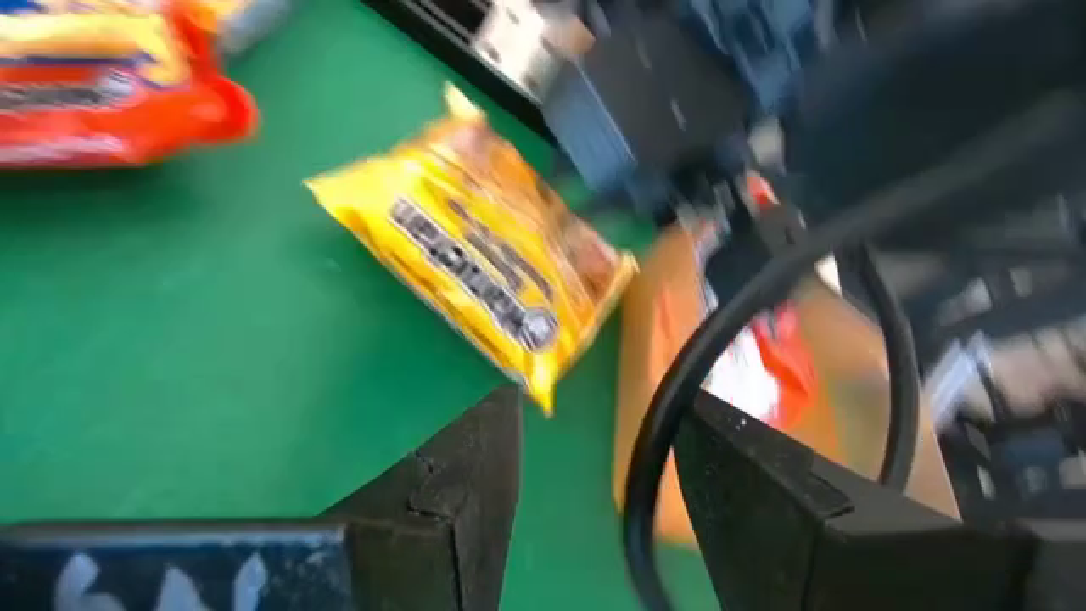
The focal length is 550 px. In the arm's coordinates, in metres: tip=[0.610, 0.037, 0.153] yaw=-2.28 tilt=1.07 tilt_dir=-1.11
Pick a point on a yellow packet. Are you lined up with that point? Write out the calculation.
Yellow packet: at (492, 263)
Going straight down, the gripper lands at: (362, 533)
Gap right in the picture ≈ 0.025 m
Gap up in the picture ≈ 0.111 m
Picture right, in the arm's axes = (cos(yaw), sin(yaw)) = (cos(-2.28), sin(-2.28)) = (-0.651, -0.759)
Picture up, in the arm's axes = (-sin(yaw), cos(yaw)) = (0.759, -0.651)
Move = gap right × picture right + gap up × picture up = 0.025 × (-0.651, -0.759) + 0.111 × (0.759, -0.651) = (0.068, -0.091) m
New position = tip + move = (0.610, 0.037) + (0.068, -0.091) = (0.678, -0.054) m
Length of the move = √(0.068² + (-0.091)²) = 0.114 m
Lined up (within 0.02 m)? 0.114 ≥ 0.02, so no
